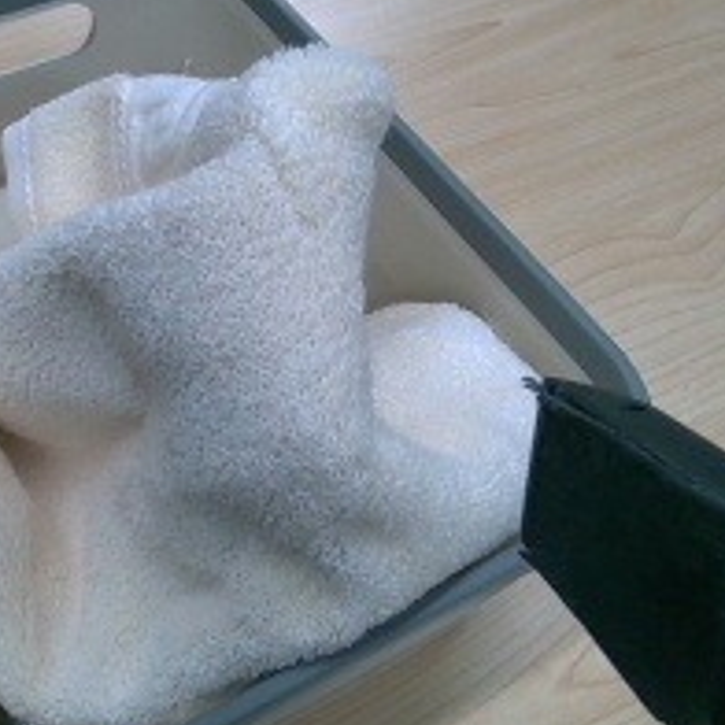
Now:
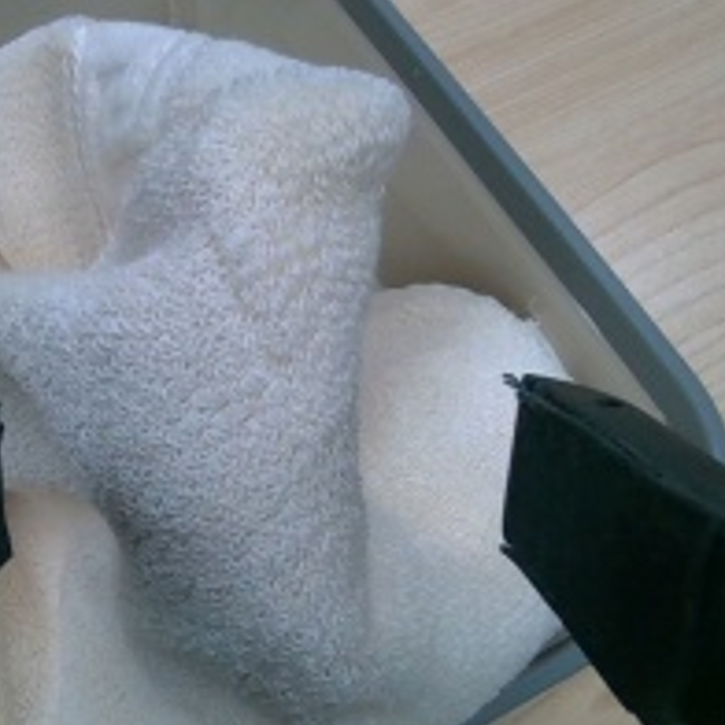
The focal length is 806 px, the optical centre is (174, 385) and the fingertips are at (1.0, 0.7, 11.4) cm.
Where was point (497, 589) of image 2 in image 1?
[471, 470]
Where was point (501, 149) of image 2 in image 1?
[463, 193]
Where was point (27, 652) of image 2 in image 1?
[53, 577]
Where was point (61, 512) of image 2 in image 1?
[90, 456]
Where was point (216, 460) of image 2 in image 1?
[261, 294]
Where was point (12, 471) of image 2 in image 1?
[61, 394]
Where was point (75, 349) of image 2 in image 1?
[152, 225]
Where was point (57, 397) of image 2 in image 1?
[131, 269]
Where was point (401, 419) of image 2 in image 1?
[383, 368]
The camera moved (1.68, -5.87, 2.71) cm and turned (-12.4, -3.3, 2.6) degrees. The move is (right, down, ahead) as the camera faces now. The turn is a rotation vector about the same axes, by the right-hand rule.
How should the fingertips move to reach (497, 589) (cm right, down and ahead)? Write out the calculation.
Match in image 1: (471, 470)
Lens distortion: small
With the camera's turn undone = (471, 470) rotated by (12.4, 3.3, -2.6) degrees = (526, 280)
Parallax in y = 280 - 589 = -309 px
Pixels from centre = 280 - 385 = -105 px
Depth = (focal length * move down - pixels from centre * move ahead) / parallax = (806 * (-5.87) - (-105) * 2.71) / (-309) = (-4731.22 - (-284.55)) / (-309) = -4446.67 / (-309) = 14.4 cm
Right of the camera = (x - centre x) * depth / focal length = (497 - 174) * 14.4 / 806 = 5.8 cm
Down from the camera = (y - centre y) * depth / focal length = (589 - 385) * 14.4 / 806 = 3.6 cm
From the fingertips = (right, down, depth) - fingertips = (5.8, 3.6, 14.4) - (1.0, 0.7, 11.4) = (4.8, 2.9, 3.0) cm
Between the fingers? no
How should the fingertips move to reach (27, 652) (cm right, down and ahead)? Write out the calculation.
Match in image 1: (53, 577)
Lens distortion: small
With the camera's turn undone = (53, 577) rotated by (12.4, 3.3, -2.6) degrees = (108, 402)
Parallax in y = 402 - 652 = -250 px
Pixels from centre = 402 - 385 = 17 px
Depth = (focal length * move down - pixels from centre * move ahead) / parallax = (806 * (-5.87) - 17 * 2.71) / (-250) = (-4731.22 - 46.07) / (-250) = -4777.29 / (-250) = 19.1 cm
Right of the camera = (x - centre x) * depth / focal length = (27 - 174) * 19.1 / 806 = -3.5 cm
Down from the camera = (y - centre y) * depth / focal length = (652 - 385) * 19.1 / 806 = 6.3 cm
From the fingertips = (right, down, depth) - fingertips = (-3.5, 6.3, 19.1) - (1.0, 0.7, 11.4) = (-4.5, 5.6, 7.7) cm
Between the fingers? no
